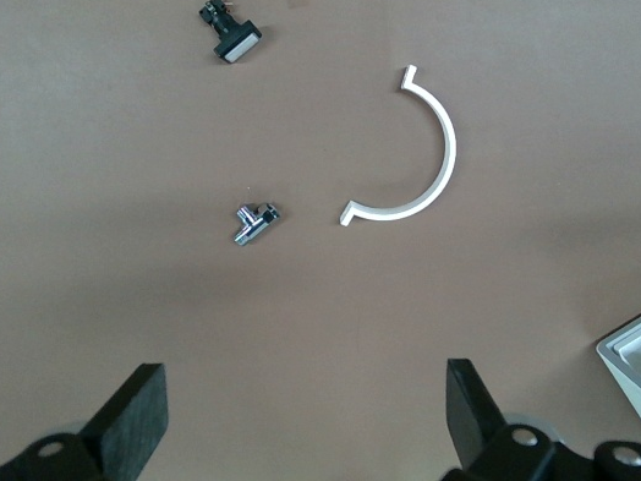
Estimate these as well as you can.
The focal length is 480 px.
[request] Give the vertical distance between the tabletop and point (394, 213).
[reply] 19 mm
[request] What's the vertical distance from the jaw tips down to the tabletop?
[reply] 400 mm
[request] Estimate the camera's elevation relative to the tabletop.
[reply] 550 mm
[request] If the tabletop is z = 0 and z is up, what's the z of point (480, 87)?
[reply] 0 mm
